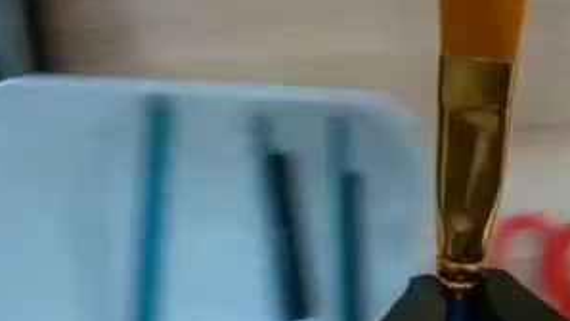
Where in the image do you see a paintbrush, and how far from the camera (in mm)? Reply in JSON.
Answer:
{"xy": [475, 109], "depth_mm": 98}

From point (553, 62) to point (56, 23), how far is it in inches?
7.84

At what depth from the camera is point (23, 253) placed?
26.2 cm

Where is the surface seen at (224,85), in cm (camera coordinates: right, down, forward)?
(-2.3, -3.0, 26.0)

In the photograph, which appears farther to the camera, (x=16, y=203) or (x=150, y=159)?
(x=150, y=159)

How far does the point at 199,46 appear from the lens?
26.0cm

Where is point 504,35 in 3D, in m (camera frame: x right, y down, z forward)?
(0.035, -0.020, 0.095)

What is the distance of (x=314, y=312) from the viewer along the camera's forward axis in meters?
0.264

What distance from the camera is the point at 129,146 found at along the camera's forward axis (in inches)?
10.65

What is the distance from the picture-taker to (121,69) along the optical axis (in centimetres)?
26.8

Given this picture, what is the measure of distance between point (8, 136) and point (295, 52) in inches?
4.39

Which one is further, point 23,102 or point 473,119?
point 23,102

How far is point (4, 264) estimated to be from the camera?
28.4 cm

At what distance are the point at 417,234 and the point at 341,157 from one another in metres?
0.045

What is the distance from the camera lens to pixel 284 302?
26.7 cm

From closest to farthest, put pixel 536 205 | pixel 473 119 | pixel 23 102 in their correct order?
pixel 473 119
pixel 536 205
pixel 23 102

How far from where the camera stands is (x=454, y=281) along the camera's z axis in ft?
0.325

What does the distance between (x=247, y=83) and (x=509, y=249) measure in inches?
4.97
